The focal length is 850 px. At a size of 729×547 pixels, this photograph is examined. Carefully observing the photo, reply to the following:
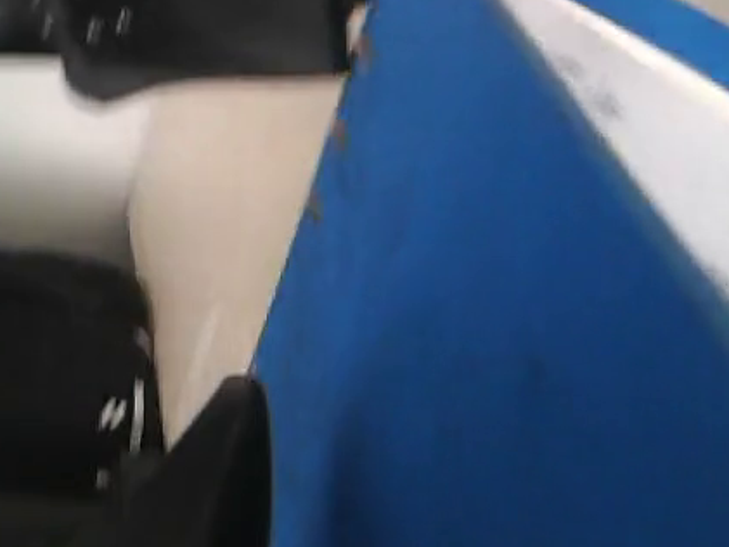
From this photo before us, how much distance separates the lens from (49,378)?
20.34 inches

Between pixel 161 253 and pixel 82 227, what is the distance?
0.548ft

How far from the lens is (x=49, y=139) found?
0.746 m

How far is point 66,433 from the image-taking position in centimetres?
49.7

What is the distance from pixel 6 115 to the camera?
0.723m

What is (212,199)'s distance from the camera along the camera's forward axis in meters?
0.546

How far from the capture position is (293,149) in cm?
41.7

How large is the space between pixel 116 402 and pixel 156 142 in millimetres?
308

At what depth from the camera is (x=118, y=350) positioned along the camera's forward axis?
0.559 m

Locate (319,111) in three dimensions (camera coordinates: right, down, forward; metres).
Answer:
(-0.021, -0.076, 0.394)

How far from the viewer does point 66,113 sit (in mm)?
741

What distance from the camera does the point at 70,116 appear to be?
2.439 ft

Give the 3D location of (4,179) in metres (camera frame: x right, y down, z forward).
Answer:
(-0.318, -0.083, 0.747)

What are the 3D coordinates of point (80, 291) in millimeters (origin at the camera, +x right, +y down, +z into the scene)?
(-193, 12, 580)

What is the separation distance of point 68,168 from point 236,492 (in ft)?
2.432

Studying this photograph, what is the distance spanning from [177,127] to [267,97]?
0.792 ft

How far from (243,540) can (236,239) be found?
408 millimetres
